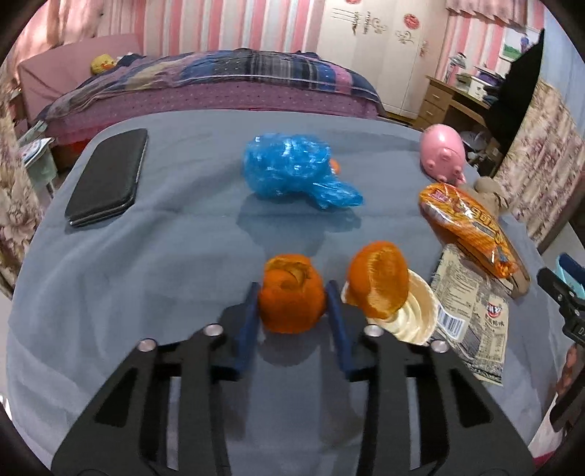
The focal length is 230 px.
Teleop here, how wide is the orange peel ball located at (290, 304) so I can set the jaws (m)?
Approximately 0.033 metres
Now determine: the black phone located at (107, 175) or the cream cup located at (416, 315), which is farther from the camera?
The black phone
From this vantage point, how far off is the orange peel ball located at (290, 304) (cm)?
Approximately 10.1 centimetres
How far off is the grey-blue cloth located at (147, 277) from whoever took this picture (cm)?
Approximately 12.3 centimetres
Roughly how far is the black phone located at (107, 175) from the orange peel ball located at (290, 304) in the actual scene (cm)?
Approximately 21.7 centimetres
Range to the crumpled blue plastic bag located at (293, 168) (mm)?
Approximately 153 millimetres
